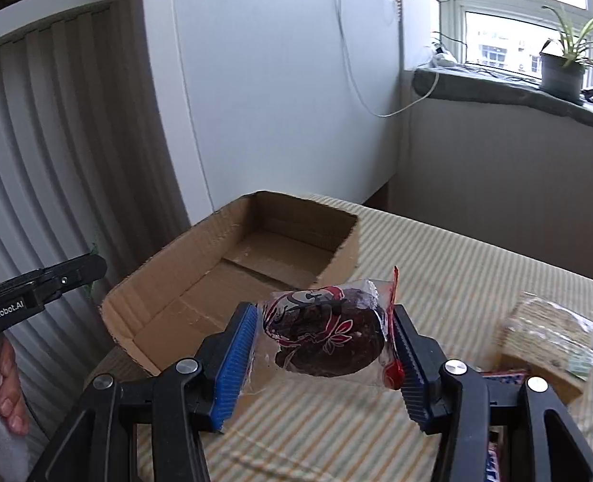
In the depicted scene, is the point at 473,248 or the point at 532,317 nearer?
the point at 532,317

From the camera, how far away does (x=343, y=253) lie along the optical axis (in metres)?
0.28

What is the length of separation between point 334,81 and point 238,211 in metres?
0.30

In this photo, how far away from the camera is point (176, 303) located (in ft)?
1.03

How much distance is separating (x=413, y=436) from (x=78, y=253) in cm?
46.6

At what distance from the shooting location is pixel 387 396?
20.8cm

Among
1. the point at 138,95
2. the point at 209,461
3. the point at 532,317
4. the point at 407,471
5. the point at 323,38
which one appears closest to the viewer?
the point at 407,471

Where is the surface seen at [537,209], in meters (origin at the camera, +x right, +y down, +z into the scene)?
(0.614, -0.077, 0.565)

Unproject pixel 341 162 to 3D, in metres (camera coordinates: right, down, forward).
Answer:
(0.089, -0.158, 0.574)

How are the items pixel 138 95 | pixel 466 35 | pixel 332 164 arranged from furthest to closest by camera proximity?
pixel 466 35 → pixel 332 164 → pixel 138 95

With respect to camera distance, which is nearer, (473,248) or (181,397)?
(181,397)

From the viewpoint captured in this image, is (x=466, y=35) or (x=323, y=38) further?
(x=466, y=35)

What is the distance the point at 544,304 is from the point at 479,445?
0.26m

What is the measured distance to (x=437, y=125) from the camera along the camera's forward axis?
66.3 cm

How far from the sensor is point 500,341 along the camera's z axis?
20.2 cm

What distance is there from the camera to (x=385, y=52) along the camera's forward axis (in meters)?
0.57

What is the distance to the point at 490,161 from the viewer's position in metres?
0.60

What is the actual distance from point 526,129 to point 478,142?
0.14 meters

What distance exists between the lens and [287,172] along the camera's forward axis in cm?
45.9

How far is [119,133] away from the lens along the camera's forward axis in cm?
33.7

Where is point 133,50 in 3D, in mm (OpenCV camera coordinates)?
(-182, -203, 234)

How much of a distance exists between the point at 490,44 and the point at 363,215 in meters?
1.28

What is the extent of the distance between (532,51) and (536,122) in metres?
0.82
